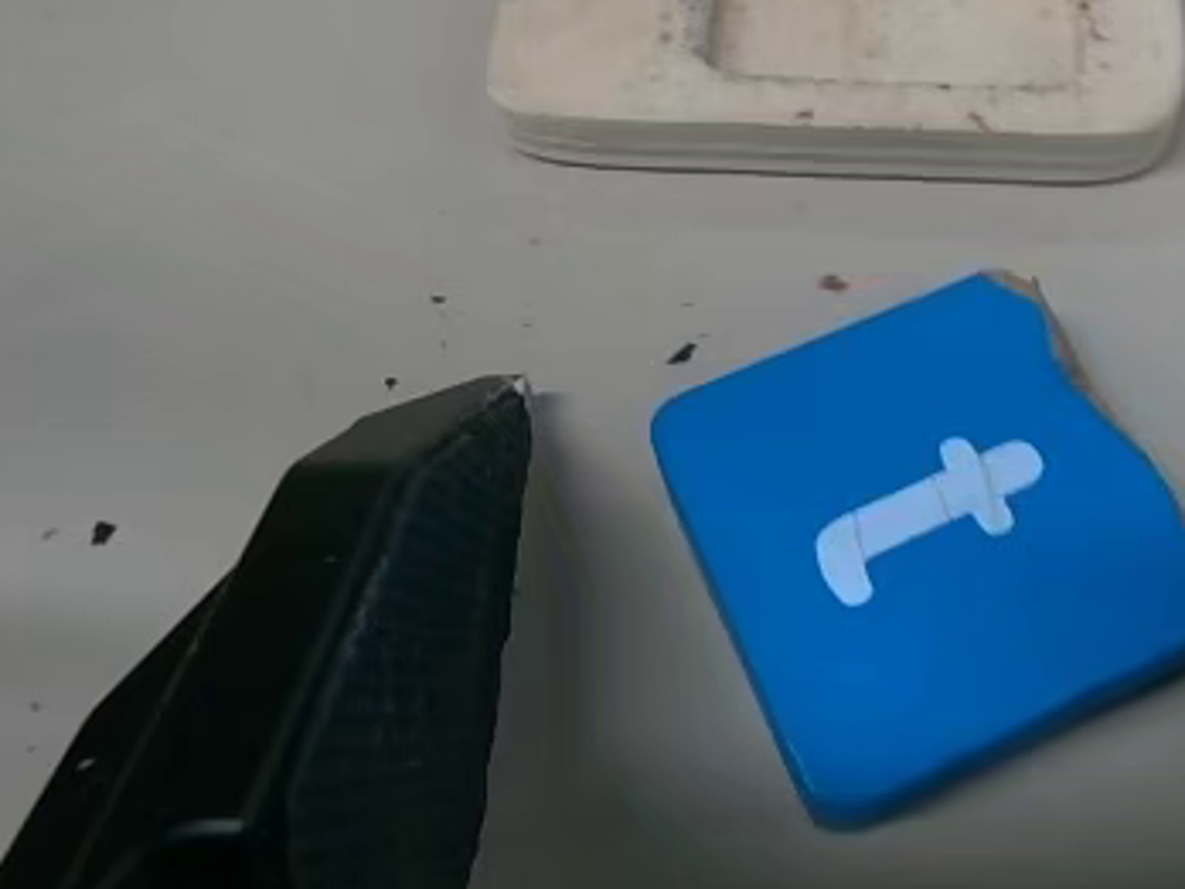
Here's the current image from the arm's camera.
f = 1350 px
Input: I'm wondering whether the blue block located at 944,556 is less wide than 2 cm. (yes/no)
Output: No
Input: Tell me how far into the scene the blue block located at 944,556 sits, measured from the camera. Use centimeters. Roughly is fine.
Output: 9 cm
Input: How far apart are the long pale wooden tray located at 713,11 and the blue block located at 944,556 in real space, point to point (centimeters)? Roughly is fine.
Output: 6 cm
